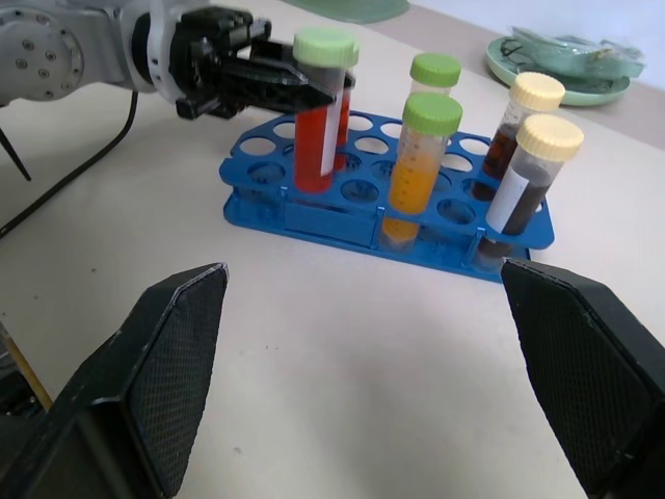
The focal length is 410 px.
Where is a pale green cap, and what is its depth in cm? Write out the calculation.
Location: (430, 113)
Endpoints: (404, 107), (460, 121)
Span in the image = sqrt((460 - 404)^2 + (121 - 107)^2) = 58 px
True span: about 3.3 cm
Distance = focal length * true span / span in the image = 410 * 3.3 / 58 = 23.3 cm
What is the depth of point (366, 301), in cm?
27.6
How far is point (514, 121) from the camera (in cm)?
29.0
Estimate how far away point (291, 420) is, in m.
0.218
